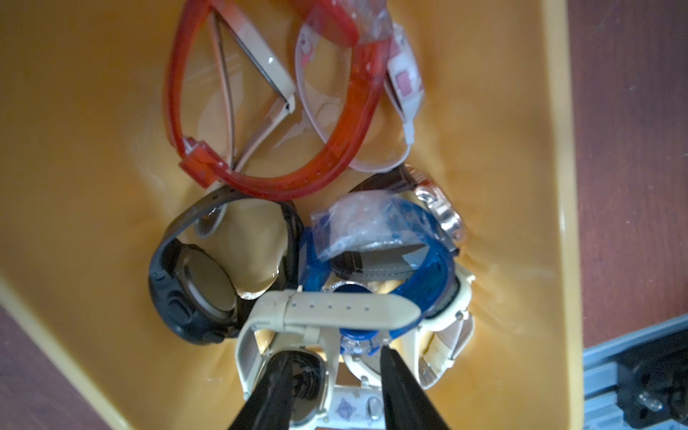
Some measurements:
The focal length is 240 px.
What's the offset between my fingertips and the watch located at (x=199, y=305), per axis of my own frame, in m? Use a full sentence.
The move that takes the tool tip to the watch located at (x=199, y=305), in its own frame, is 0.062 m left, 0.009 m up and 0.016 m forward.
